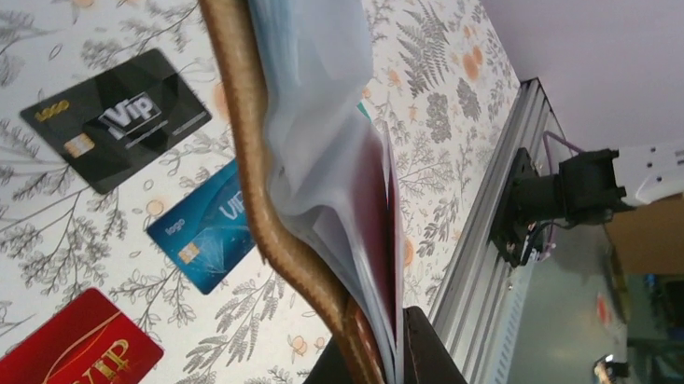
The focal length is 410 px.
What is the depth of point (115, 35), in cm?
23.4
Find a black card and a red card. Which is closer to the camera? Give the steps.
Black card: at (117, 118), depth ≈ 22.6 cm
Red card: at (78, 364), depth ≈ 19.3 cm
Depths: 19.3 < 22.6
Closer to the camera: red card
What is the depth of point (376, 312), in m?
0.069
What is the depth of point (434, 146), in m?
0.466
